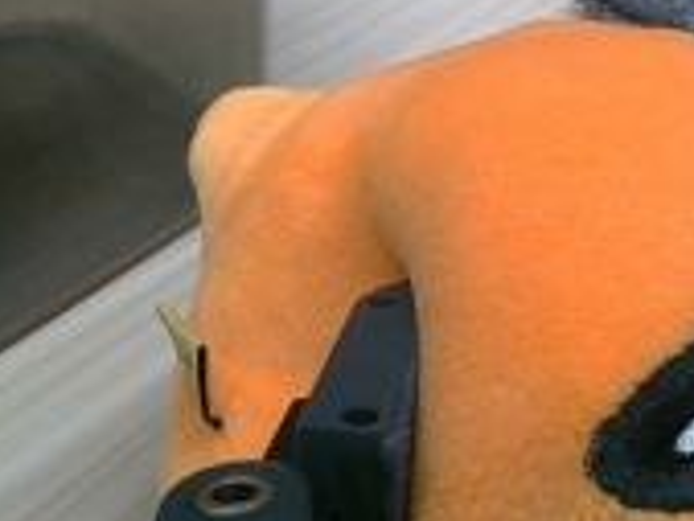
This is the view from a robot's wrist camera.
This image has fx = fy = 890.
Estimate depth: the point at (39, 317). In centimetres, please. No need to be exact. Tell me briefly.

The camera is 25 centimetres from the point at (39, 317).

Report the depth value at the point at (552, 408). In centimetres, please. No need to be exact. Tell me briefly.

Roughly 8 centimetres from the viewpoint.

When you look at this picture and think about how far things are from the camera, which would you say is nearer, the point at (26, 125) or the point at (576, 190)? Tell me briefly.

The point at (576, 190) sits closer.

